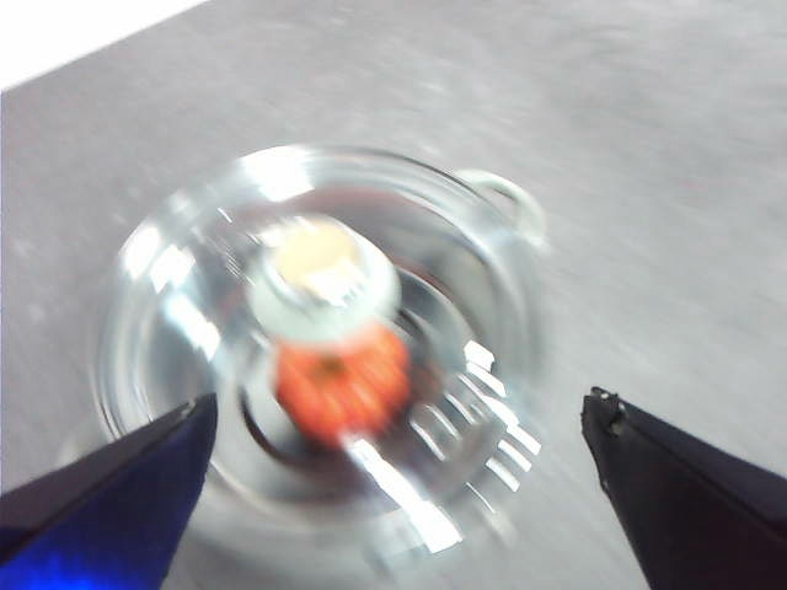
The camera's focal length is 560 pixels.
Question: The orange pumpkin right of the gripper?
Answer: No.

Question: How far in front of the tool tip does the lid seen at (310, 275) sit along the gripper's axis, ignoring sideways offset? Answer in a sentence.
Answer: The approach-axis offset between the TCP and the lid seen at (310, 275) is 0.13 m.

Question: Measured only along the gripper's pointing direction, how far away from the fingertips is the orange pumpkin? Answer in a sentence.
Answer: Looking down the gripper's axis, the fingertips are behind the orange pumpkin by 0.17 m.

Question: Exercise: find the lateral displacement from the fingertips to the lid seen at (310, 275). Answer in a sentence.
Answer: Relative to the jaws, the side-to-side position of the lid seen at (310, 275) is 0.04 m left.

